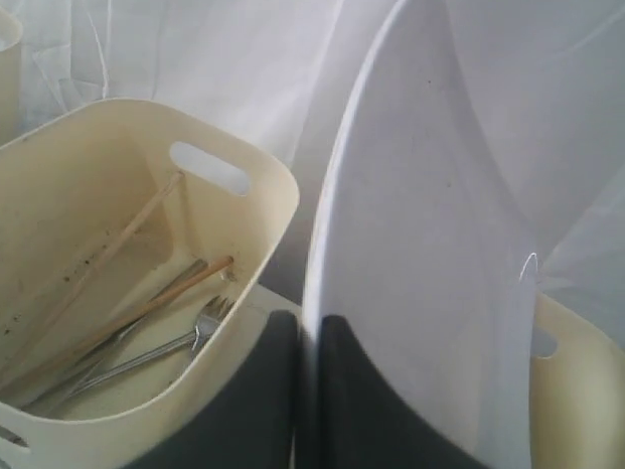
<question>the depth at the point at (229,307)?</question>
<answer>About 45.6 cm.</answer>
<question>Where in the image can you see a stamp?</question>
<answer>The camera can't see the stamp from here.</answer>
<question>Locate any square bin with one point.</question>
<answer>(578,397)</answer>
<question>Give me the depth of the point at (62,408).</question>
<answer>About 35.8 cm.</answer>
